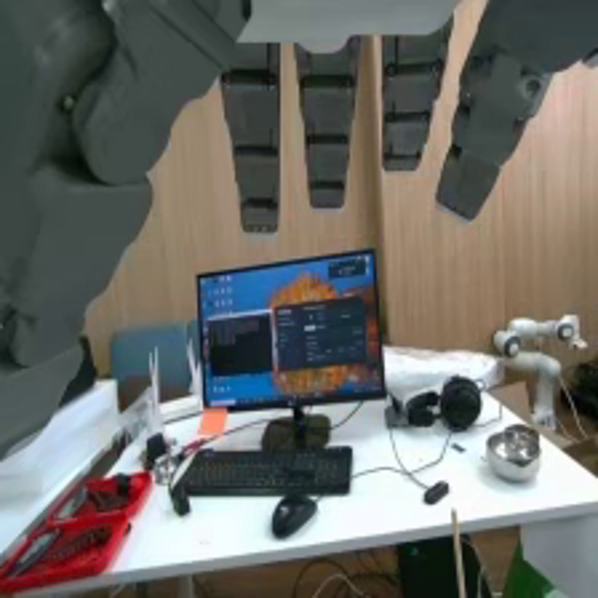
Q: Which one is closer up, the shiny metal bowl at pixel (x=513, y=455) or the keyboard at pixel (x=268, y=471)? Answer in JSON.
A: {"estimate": "shiny metal bowl"}
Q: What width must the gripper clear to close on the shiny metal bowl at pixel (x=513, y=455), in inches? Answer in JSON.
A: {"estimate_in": 4.5}
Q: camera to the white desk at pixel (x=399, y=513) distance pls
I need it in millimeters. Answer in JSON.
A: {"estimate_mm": 757}
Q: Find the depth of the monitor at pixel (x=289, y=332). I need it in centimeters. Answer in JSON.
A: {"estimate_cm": 108.8}
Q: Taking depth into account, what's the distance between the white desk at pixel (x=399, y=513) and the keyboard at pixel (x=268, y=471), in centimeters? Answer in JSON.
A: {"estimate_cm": 33.6}
